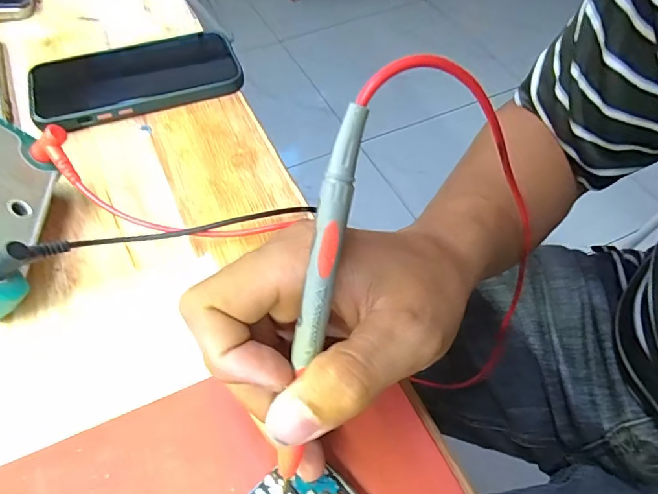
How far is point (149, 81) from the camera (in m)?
0.335
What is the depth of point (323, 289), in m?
0.154
